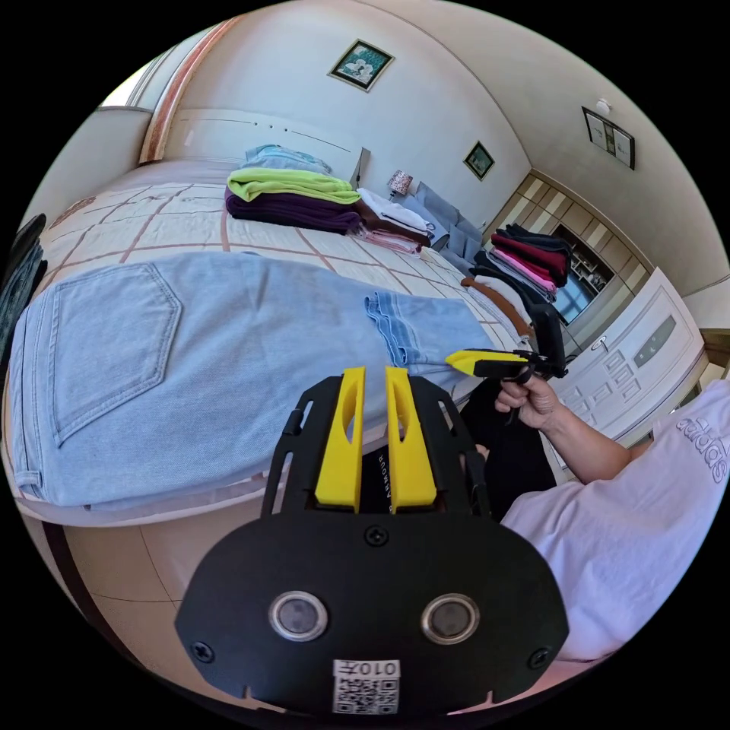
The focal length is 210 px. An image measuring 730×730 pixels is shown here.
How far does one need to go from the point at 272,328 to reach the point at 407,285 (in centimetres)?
56.7

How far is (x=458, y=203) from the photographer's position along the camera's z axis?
10.542 ft

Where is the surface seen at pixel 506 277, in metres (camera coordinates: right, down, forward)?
(0.772, -0.533, 0.979)

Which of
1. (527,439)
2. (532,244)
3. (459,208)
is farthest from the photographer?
(459,208)

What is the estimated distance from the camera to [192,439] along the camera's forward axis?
17.3 centimetres

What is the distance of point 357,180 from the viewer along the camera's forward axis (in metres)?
2.370

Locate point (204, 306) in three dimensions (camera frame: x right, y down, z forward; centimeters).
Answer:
(-21.5, -8.7, 22.4)

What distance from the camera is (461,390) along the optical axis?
25.13 inches

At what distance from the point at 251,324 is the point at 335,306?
168 mm

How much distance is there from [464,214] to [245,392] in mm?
5146

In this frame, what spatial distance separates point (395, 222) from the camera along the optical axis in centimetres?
86.8

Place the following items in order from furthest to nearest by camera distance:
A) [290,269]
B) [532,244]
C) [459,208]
[459,208]
[532,244]
[290,269]

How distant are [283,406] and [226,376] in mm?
81

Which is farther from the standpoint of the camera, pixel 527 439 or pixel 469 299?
pixel 469 299

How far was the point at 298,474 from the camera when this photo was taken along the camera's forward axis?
67 millimetres

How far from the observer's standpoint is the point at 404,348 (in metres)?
0.417

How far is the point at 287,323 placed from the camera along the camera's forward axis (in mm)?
305

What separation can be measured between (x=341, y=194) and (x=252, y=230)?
404mm

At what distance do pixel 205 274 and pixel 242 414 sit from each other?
0.207 m

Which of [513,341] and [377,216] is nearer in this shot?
[377,216]

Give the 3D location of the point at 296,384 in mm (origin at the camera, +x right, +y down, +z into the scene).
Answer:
(-98, 15, 278)

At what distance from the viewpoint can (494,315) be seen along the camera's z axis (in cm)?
110.7

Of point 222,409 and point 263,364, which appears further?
point 263,364
